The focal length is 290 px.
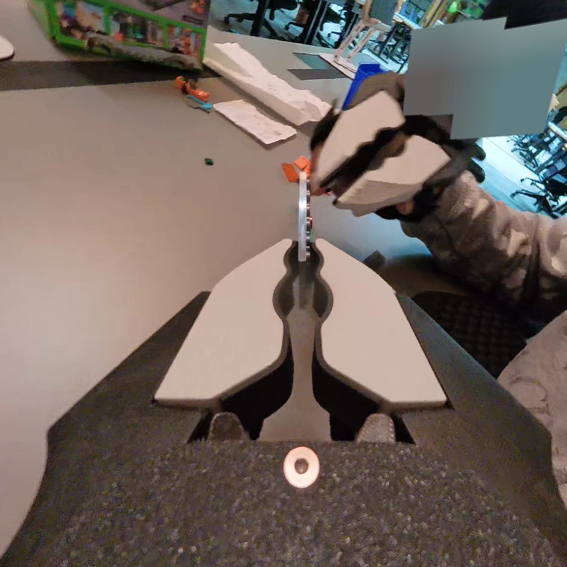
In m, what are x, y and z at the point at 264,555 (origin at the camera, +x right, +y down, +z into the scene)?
(-0.002, 0.037, 0.043)

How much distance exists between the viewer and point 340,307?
0.289 ft

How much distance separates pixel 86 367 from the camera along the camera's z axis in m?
0.18

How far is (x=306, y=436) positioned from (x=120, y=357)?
131 millimetres

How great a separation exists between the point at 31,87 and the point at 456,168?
395 millimetres

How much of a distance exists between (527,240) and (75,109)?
507mm

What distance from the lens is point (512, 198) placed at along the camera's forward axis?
3483 mm

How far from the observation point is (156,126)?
13.32 inches

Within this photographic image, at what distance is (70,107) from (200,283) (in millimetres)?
236

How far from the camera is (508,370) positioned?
0.900 feet

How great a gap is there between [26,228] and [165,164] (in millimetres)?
138

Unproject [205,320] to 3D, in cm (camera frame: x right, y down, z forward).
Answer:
(-2.1, 1.0, 8.6)

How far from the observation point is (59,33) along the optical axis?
13.29 inches

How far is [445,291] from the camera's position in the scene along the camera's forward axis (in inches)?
14.74

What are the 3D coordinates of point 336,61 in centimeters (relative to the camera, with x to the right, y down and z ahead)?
(19.0, -78.4, 96.5)

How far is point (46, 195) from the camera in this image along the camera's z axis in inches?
9.29

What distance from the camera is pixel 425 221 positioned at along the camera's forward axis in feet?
1.04

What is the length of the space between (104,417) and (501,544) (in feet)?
0.23
